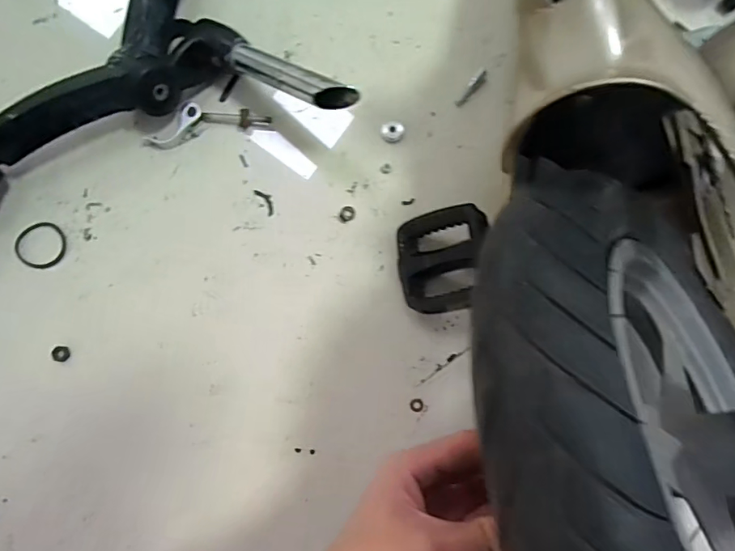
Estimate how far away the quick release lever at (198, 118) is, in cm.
42.2
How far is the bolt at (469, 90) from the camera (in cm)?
41.7
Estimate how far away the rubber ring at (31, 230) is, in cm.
42.2
